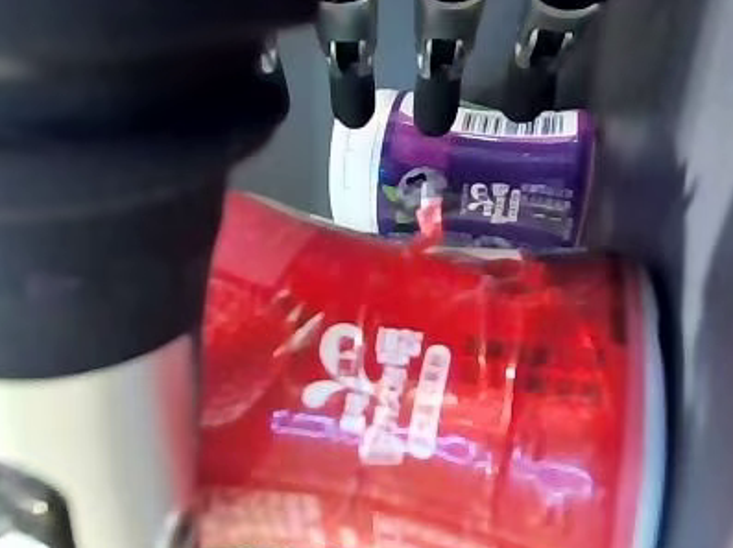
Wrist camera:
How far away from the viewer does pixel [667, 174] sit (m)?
0.108
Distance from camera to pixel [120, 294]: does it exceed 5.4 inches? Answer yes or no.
no
